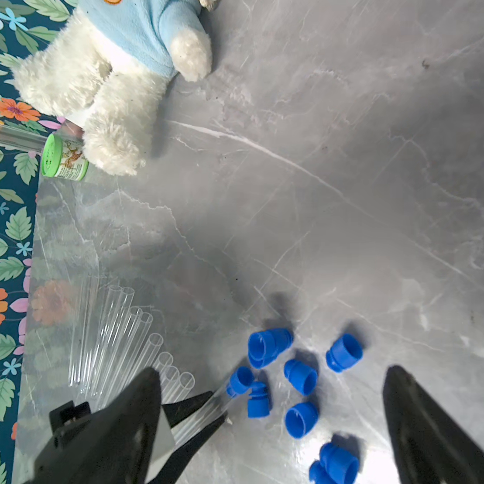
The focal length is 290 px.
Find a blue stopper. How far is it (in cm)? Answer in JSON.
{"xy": [344, 354], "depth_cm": 17.0}
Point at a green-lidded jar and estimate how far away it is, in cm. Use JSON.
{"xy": [65, 163], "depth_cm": 48.7}
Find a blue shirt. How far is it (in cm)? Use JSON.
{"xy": [152, 10], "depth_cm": 28.4}
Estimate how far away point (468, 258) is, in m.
0.15
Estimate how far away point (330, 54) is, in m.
0.22
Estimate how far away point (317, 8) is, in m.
0.23
